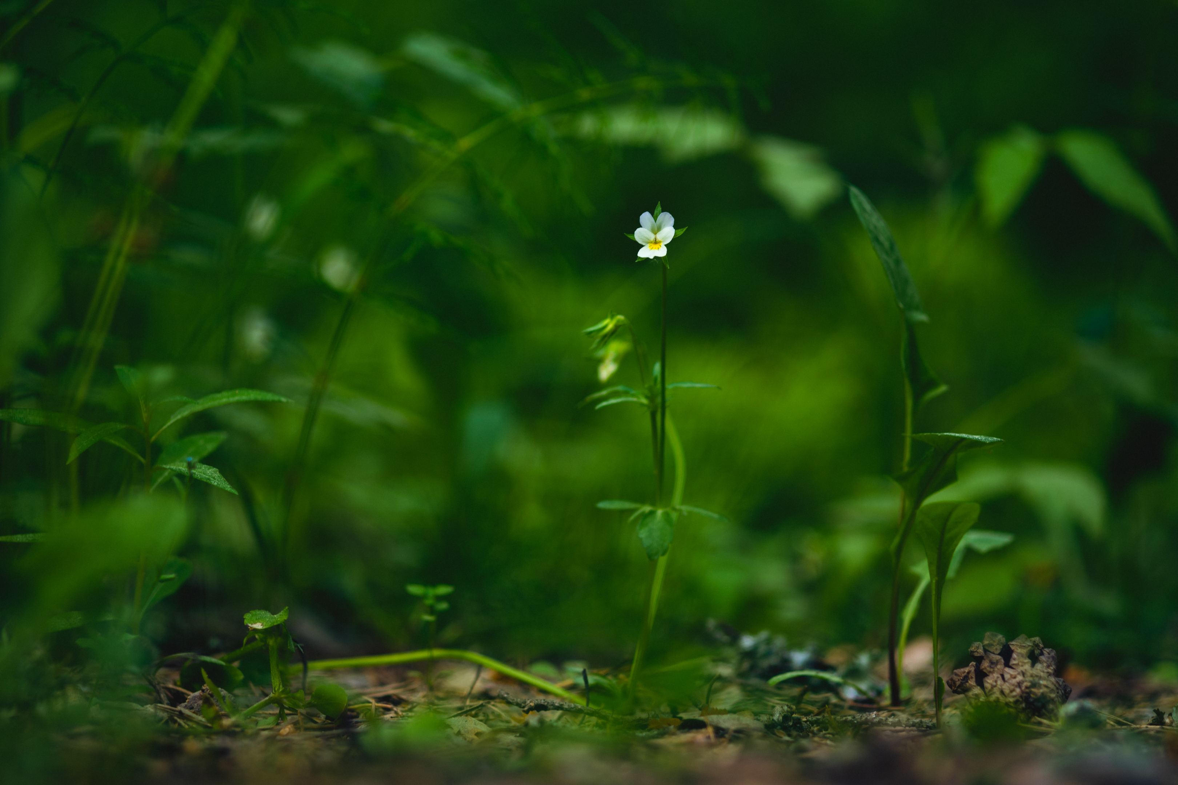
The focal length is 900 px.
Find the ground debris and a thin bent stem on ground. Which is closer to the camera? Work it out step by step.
Ground debris: at (1013, 675), depth ≈ 25.2 cm
Thin bent stem on ground: at (448, 656), depth ≈ 29.0 cm
Compare the depths: 25.2 < 29.0
Answer: ground debris
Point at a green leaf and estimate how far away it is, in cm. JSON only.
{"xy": [888, 257], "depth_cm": 25.9}
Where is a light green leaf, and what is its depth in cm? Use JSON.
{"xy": [663, 129], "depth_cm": 44.1}
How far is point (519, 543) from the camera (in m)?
0.438
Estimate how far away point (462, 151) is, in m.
0.315
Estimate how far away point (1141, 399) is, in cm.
40.7
